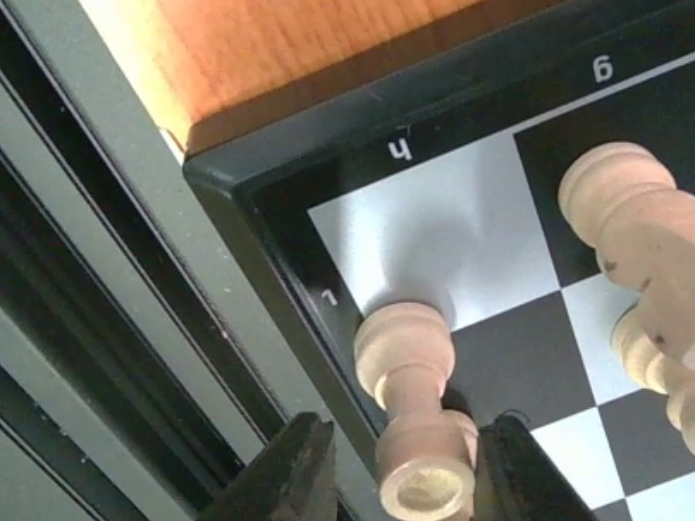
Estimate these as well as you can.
Question: from the fingertips, is the board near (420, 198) under 0.08 m away
Write 1 for yes and 0 for no.
Answer: 1

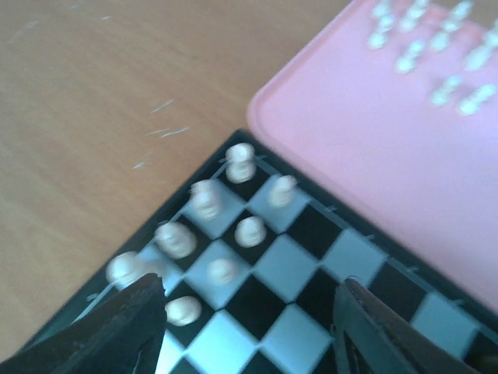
Question: from the fingertips, is the board near (265, 322) under 0.07 m away
Write 1 for yes and 0 for no.
Answer: 0

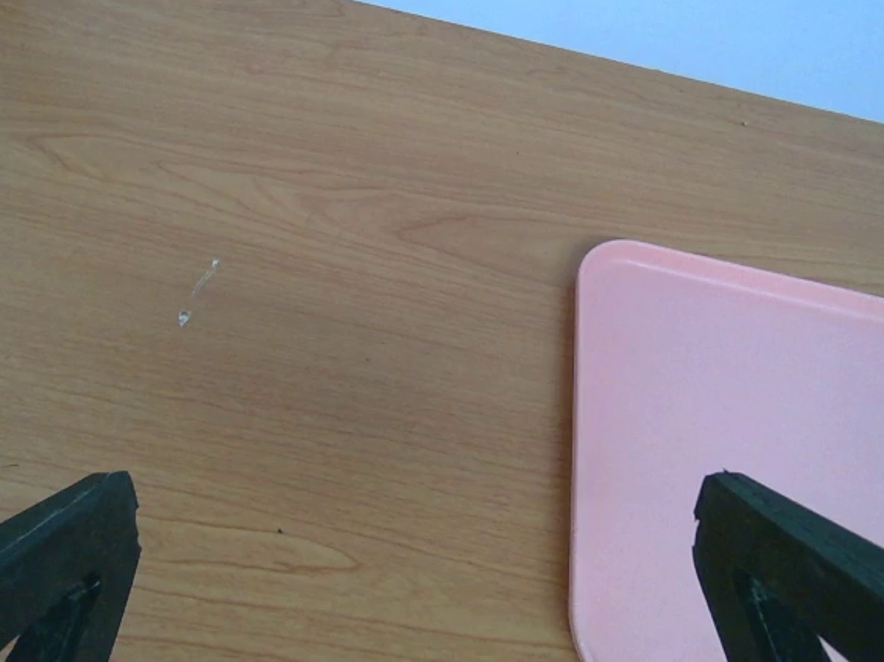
Question: from the fingertips, is the pink tray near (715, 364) under 0.14 m away
Write 1 for yes and 0 for no.
Answer: 0

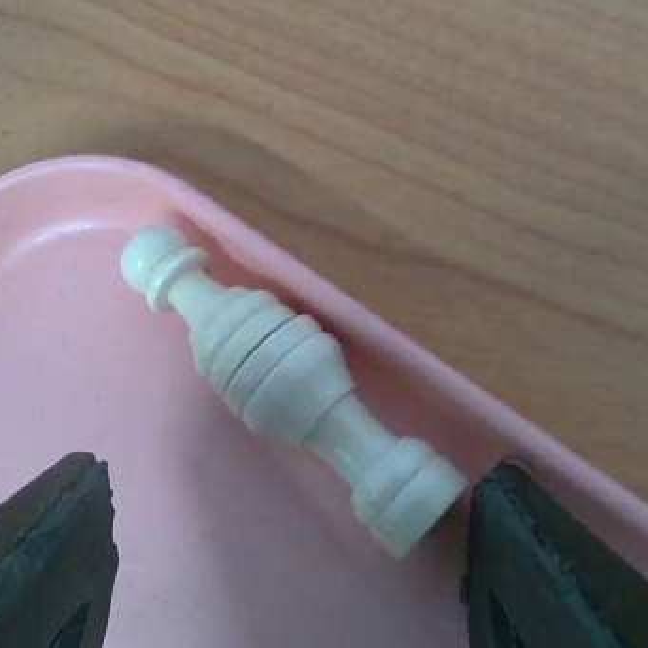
Question: from the fingertips, is the pink tray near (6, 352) under 0.1 m away
Write 1 for yes and 0 for no.
Answer: 1

